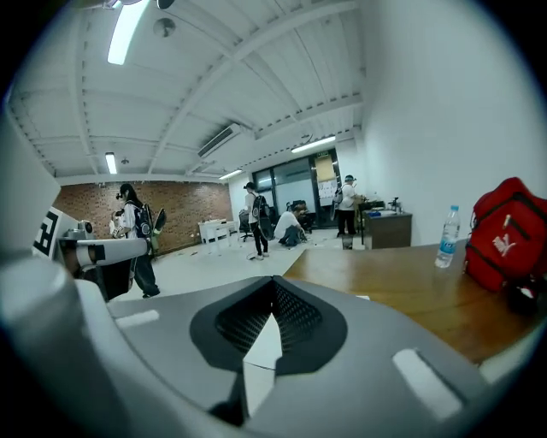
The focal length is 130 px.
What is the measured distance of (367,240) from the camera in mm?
1589

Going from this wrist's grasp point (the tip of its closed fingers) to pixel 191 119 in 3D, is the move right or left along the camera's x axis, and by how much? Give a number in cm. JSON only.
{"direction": "left", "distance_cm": 156.3}

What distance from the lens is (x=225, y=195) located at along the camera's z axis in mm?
5671

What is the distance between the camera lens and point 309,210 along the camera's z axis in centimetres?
425.0

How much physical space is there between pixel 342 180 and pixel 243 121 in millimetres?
2990

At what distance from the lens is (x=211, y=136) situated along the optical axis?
8.660ft

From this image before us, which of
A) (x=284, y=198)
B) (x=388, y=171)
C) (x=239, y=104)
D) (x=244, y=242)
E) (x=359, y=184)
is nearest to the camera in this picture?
(x=388, y=171)

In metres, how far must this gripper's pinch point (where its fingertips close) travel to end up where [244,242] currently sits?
3.92

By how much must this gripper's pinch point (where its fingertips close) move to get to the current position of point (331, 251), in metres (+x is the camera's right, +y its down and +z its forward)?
(0.312, 0.144, 0.538)

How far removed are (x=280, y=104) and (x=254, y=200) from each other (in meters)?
1.92

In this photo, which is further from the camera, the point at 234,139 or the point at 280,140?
the point at 280,140

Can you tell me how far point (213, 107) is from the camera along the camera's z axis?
5.766 feet

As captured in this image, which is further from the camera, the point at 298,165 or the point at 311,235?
the point at 298,165

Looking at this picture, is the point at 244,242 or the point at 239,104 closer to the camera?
the point at 239,104

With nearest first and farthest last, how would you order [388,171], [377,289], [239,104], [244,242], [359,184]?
1. [377,289]
2. [388,171]
3. [239,104]
4. [359,184]
5. [244,242]

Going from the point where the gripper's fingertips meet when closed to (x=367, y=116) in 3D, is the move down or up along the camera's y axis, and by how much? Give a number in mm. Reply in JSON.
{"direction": "up", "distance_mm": 1892}

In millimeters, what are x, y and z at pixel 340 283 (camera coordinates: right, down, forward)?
(222, 229, 375)

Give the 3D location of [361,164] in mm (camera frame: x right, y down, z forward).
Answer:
(2285, -1327, 2900)

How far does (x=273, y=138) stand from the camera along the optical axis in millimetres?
3239

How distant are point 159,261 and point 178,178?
2.86m

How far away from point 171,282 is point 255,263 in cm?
156.0

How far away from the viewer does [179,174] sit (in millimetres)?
4081

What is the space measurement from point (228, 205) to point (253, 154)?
8.948ft

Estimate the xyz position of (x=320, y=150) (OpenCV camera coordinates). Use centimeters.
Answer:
(151.4, -207.9, 380.5)

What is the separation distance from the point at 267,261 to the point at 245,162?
12.600 ft

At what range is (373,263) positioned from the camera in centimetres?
43.1

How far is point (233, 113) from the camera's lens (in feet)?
6.69
